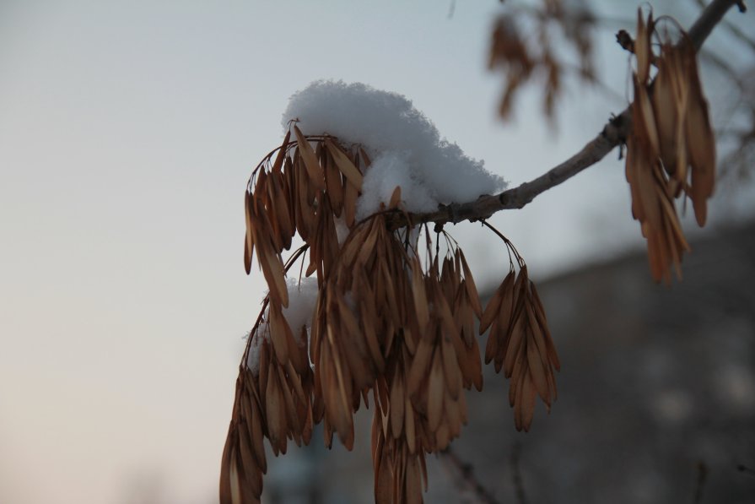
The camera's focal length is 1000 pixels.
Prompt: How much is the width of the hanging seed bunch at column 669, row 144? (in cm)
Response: 3.1

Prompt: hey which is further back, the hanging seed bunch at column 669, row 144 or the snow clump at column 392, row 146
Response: snow clump

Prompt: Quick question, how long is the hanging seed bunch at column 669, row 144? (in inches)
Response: 3.8

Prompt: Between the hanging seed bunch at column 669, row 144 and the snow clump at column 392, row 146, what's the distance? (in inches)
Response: 5.8

